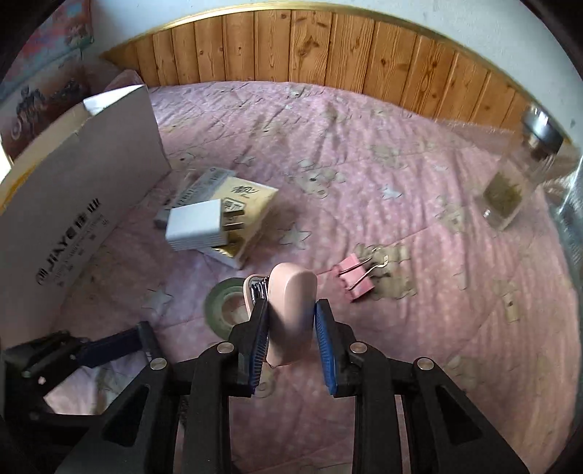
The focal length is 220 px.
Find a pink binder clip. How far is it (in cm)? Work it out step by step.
Pixel: (351, 272)
Opposite edges: (353, 253), (374, 286)
Size in the image = sqrt((374 - 353)^2 + (286 - 253)^2) = 39 px
Physical size ≈ 3.0 cm
Distance = focal length * physical size / size in the image = 220 * 3.0 / 39 = 16.9 cm
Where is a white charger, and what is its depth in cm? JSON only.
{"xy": [199, 224], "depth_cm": 14.5}
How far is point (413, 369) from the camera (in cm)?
6.7
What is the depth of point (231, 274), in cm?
17.3
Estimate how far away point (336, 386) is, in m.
0.066
